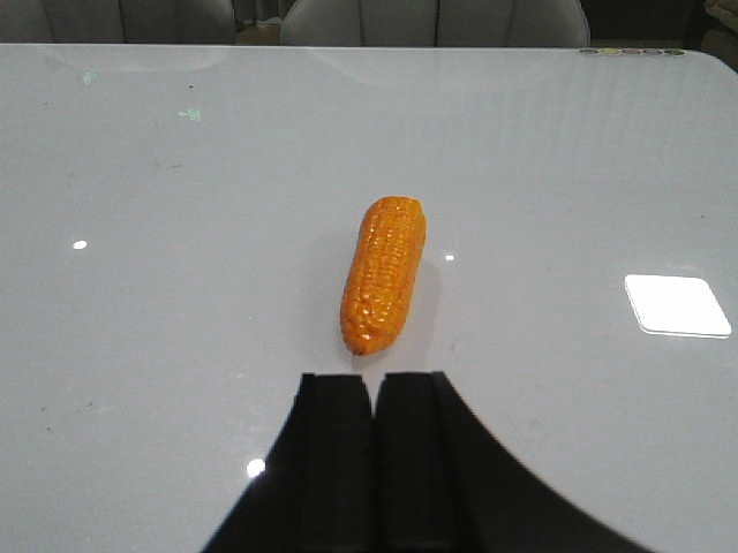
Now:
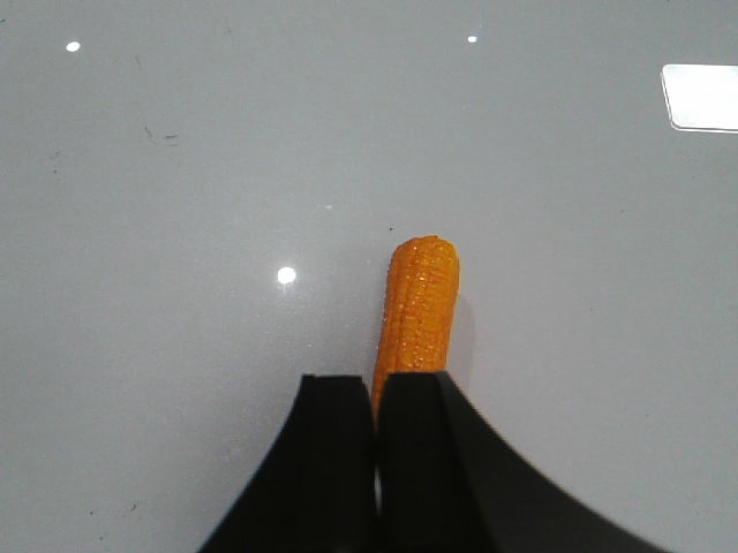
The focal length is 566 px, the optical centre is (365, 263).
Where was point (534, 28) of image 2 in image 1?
[488, 113]
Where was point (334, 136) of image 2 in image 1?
[320, 166]
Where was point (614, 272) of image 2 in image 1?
[566, 245]
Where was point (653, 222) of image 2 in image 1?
[597, 217]
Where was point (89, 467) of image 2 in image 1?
[51, 372]
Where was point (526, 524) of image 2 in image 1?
on the gripper
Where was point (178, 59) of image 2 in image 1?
[190, 124]
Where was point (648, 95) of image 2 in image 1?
[585, 147]
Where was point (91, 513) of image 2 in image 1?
[44, 408]
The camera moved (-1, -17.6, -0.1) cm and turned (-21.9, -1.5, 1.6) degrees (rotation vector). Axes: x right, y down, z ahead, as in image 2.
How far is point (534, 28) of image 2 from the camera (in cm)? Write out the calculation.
Same point in image 1: (488, 113)
Lens distortion: small
With the camera's turn undone = (488, 113) rotated by (21.9, 1.5, -1.6) degrees = (523, -167)
Shift in y = -167 − 28 = -195 px
Pixels from centre = -167 − 263 = -430 px
Depth = (focal length × move down − pixels from centre × move ahead) ÷ shift = (566 × (-17.6) − (-430) × (-0.1)) ÷ (-195) = (-9961.6 − 43) ÷ (-195) = -10004.6 ÷ (-195) = 51.3 cm
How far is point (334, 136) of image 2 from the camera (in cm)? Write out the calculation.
Same point in image 1: (320, 166)
Lens distortion: small
With the camera's turn undone = (320, 166) rotated by (21.9, 1.5, -1.6) degrees = (323, -84)
Shift in y = -84 − 136 = -220 px
Pixels from centre = -84 − 263 = -347 px
Depth = (focal length × move down − pixels from centre × move ahead) ÷ shift = (566 × (-17.6) − (-347) × (-0.1)) ÷ (-220) = (-9961.6 − 34.7) ÷ (-220) = -9996.3 ÷ (-220) = 45.4 cm
